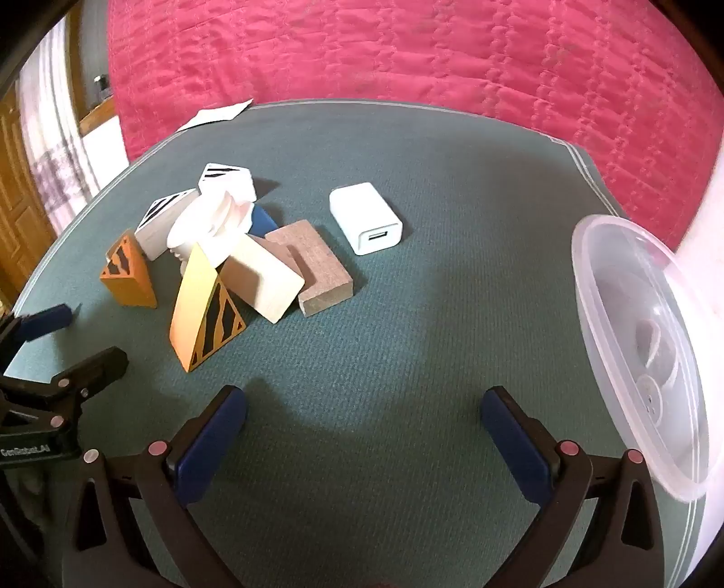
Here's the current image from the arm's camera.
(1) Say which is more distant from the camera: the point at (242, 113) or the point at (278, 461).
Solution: point at (242, 113)
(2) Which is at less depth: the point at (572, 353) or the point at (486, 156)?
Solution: point at (572, 353)
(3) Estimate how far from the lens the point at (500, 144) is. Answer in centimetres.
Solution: 29.2
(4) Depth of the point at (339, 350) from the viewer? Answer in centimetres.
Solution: 12.8
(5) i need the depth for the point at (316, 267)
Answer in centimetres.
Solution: 13.9
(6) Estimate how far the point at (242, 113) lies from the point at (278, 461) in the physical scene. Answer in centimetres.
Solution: 55.9
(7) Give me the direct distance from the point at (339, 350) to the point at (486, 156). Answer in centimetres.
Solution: 27.6
